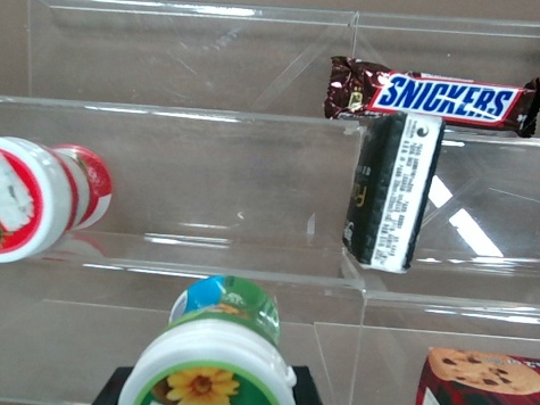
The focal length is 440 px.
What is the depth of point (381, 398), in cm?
22.2
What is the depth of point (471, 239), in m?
0.343
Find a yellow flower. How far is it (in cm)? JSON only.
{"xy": [202, 391], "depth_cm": 12.5}
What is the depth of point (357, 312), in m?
0.219
